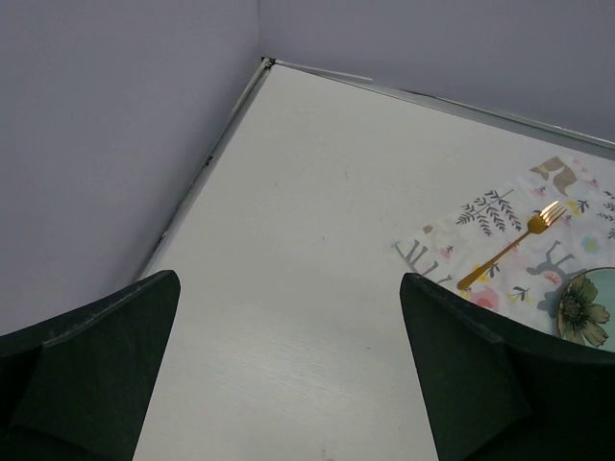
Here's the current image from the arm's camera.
need distance the spot at pixel 40,181 to the spot at pixel 455,364
(A) 7.7 centimetres (B) 35.6 centimetres (C) 16.6 centimetres
Answer: B
need distance the spot at pixel 421,331 to the spot at pixel 167,138
(A) 44.8 centimetres (B) 28.3 centimetres (C) 71.1 centimetres (D) 17.8 centimetres
Answer: A
need distance the spot at pixel 600,411 to the spot at pixel 512,135
(A) 45.4 centimetres (B) 64.5 centimetres (C) 31.9 centimetres
Answer: B
